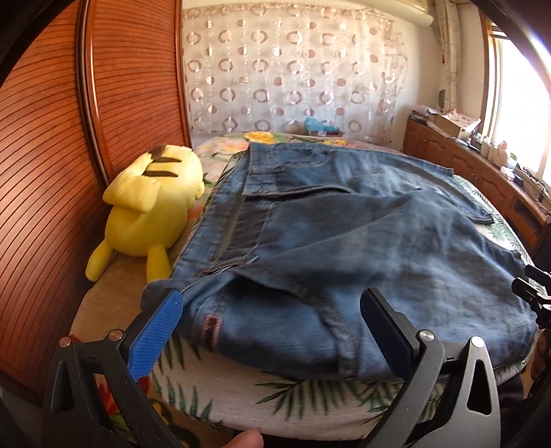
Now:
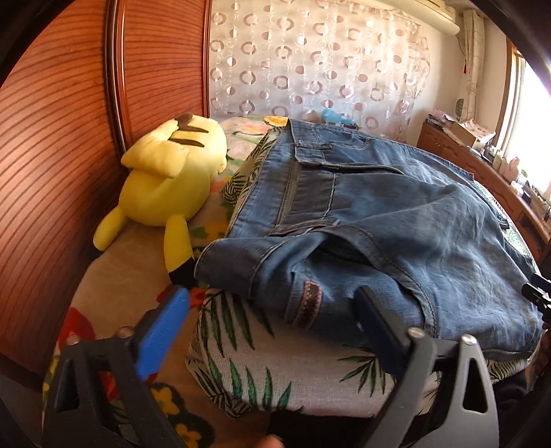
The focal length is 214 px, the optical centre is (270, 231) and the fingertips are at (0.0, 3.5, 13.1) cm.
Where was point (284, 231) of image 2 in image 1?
[213, 269]
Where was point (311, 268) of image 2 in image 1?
[228, 302]
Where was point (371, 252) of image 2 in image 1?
[289, 286]
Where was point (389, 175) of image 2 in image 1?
[330, 197]
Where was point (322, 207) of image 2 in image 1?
[254, 242]
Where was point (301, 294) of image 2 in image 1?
[200, 326]
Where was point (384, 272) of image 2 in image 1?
[306, 303]
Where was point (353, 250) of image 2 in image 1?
[267, 285]
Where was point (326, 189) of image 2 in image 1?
[260, 222]
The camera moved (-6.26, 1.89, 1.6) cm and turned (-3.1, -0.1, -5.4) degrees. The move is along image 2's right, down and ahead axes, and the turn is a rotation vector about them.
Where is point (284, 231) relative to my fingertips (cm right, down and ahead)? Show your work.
Match in image 1: (213, 269)
Lens distortion: small
With the camera's turn undone = (213, 269) rotated by (3.1, 0.1, 5.4) degrees = (211, 252)
Shift in x = 211 - 284 = -73 px
Pixels from centre = 211 - 270 = -59 px
Depth = (focal length · move right - pixels from centre · move ahead) / shift = (214 · (-6.26) - (-59) · 1.6) / (-73) = (-1339.64 - (-94.4)) / (-73) = -1245.24 / (-73) = 17.1 cm
Right of the camera = (x - centre x) · depth / focal length = (284 - 270) · 17.1 / 214 = 1.1 cm
Down from the camera = (y - centre y) · depth / focal length = (231 - 231) · 17.1 / 214 = 0.0 cm
Offset = (right, down, depth) - fingertips = (1.1, 0.0, 17.1) - (0.0, 3.5, 13.1) = (1.1, -3.5, 4.0) cm
Would closing now pinch that exact spot? no
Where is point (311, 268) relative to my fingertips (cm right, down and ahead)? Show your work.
Match in image 1: (228, 302)
Lens distortion: small
With the camera's turn undone = (228, 302) rotated by (3.1, 0.1, 5.4) degrees = (223, 285)
Shift in x = 223 - 311 = -88 px
Pixels from centre = 223 - 270 = -47 px
Depth = (focal length · move right - pixels from centre · move ahead) / shift = (214 · (-6.26) - (-47) · 1.6) / (-88) = (-1339.64 - (-75.2)) / (-88) = -1264.44 / (-88) = 14.4 cm
Right of the camera = (x - centre x) · depth / focal length = (311 - 270) · 14.4 / 214 = 2.8 cm
Down from the camera = (y - centre y) · depth / focal length = (268 - 231) · 14.4 / 214 = 2.5 cm
Offset = (right, down, depth) - fingertips = (2.8, 2.5, 14.4) - (0.0, 3.5, 13.1) = (2.8, -1.0, 1.3) cm
Would closing now pinch that exact spot? maybe
